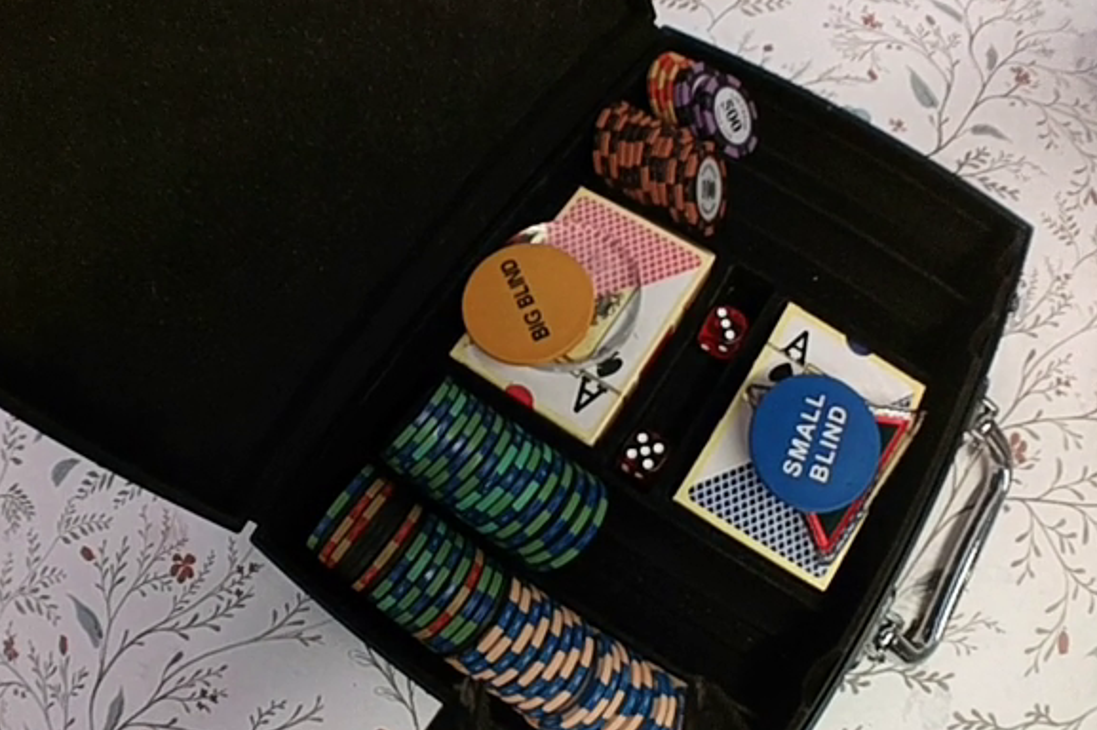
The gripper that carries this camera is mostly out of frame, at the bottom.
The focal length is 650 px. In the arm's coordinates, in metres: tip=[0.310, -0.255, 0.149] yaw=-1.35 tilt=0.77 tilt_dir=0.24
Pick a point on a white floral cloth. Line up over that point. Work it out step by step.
White floral cloth: at (173, 702)
Spot straight below the gripper: (593, 655)
Error right in the image: about -0.186 m
Error up in the image: about -0.041 m
Image right, in the arm's axes = (cos(yaw), sin(yaw)) = (cos(-1.35), sin(-1.35)) = (0.219, -0.976)
Image up, in the arm's axes = (-sin(yaw), cos(yaw)) = (0.976, 0.219)
Move = error right * image right + error up * image up = -0.186 * (0.219, -0.976) + (-0.041) * (0.976, 0.219) = (-0.081, 0.173) m
Goal = tip + move = (0.310, -0.255) + (-0.081, 0.173) = (0.229, -0.082) m
Distance to move = sqrt((-0.081)^2 + 0.173^2) = 0.191 m
Lined up to begin with (within 0.02 m)? 0.191 >= 0.02, so no
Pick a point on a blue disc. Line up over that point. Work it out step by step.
Blue disc: at (814, 440)
Spot straight below the gripper: (593, 655)
Error right in the image: about 0.076 m
Error up in the image: about 0.069 m
Image right, in the arm's axes = (cos(yaw), sin(yaw)) = (cos(-1.35), sin(-1.35)) = (0.219, -0.976)
Image up, in the arm's axes = (-sin(yaw), cos(yaw)) = (0.976, 0.219)
Move = error right * image right + error up * image up = 0.076 * (0.219, -0.976) + 0.069 * (0.976, 0.219) = (0.084, -0.059) m
Goal = tip + move = (0.310, -0.255) + (0.084, -0.059) = (0.394, -0.314) m
Distance to move = sqrt(0.084^2 + (-0.059)^2) = 0.103 m
Lined up to begin with (within 0.02 m)? 0.103 >= 0.02, so no
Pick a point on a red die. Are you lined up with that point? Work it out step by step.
Red die: at (723, 335)
Spot straight below the gripper: (593, 655)
Error right in the image: about 0.051 m
Error up in the image: about 0.116 m
Image right, in the arm's axes = (cos(yaw), sin(yaw)) = (cos(-1.35), sin(-1.35)) = (0.219, -0.976)
Image up, in the arm's axes = (-sin(yaw), cos(yaw)) = (0.976, 0.219)
Move = error right * image right + error up * image up = 0.051 * (0.219, -0.976) + 0.116 * (0.976, 0.219) = (0.124, -0.024) m
Goal = tip + move = (0.310, -0.255) + (0.124, -0.024) = (0.434, -0.279) m
Distance to move = sqrt(0.124^2 + (-0.024)^2) = 0.126 m
Lined up (within 0.02 m)? 0.126 >= 0.02, so no
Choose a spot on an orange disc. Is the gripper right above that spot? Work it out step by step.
Orange disc: at (527, 299)
Spot straight below the gripper: (593, 655)
Error right in the image: about -0.023 m
Error up in the image: about 0.123 m
Image right, in the arm's axes = (cos(yaw), sin(yaw)) = (cos(-1.35), sin(-1.35)) = (0.219, -0.976)
Image up, in the arm's axes = (-sin(yaw), cos(yaw)) = (0.976, 0.219)
Move = error right * image right + error up * image up = -0.023 * (0.219, -0.976) + 0.123 * (0.976, 0.219) = (0.115, 0.049) m
Goal = tip + move = (0.310, -0.255) + (0.115, 0.049) = (0.425, -0.206) m
Distance to move = sqrt(0.115^2 + 0.049^2) = 0.125 m
Lined up (within 0.02 m)? 0.125 >= 0.02, so no
